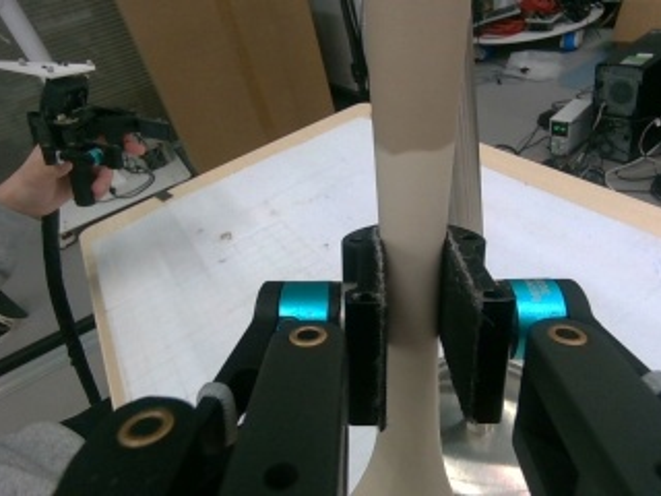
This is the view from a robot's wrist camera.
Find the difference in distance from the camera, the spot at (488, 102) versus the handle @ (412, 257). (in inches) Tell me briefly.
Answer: Close to 86.6 in.
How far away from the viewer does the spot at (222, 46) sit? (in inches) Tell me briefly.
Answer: Roughly 76.3 in.
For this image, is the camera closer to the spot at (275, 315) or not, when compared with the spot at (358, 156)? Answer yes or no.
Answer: Yes.
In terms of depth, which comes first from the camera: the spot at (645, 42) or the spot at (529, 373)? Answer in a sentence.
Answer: That would be the spot at (529, 373).
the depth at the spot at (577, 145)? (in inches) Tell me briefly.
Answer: Roughly 66.2 in.
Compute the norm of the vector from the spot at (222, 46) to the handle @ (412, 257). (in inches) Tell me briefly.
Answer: 82.2 in or so.
